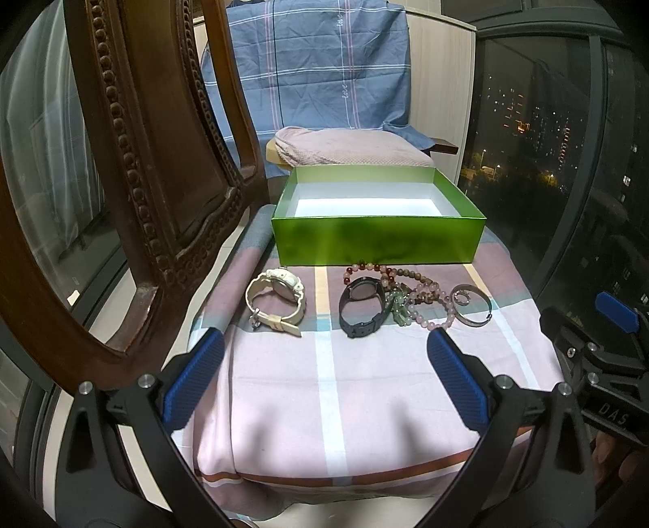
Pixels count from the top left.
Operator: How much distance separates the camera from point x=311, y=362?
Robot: About 8.5 inches
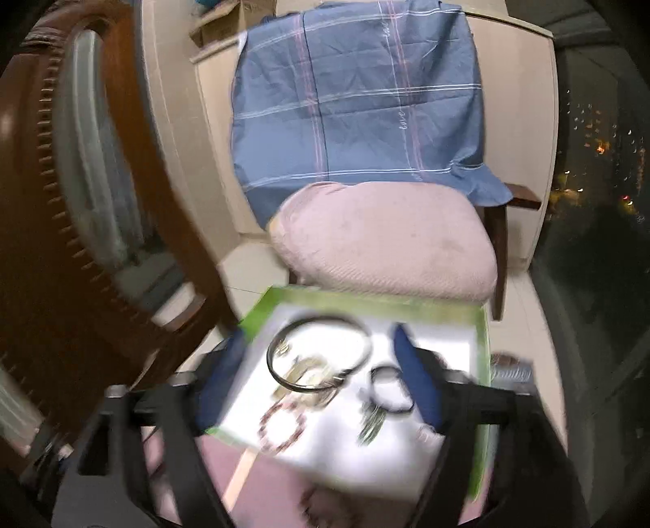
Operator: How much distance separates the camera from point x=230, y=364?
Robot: About 3.8 inches
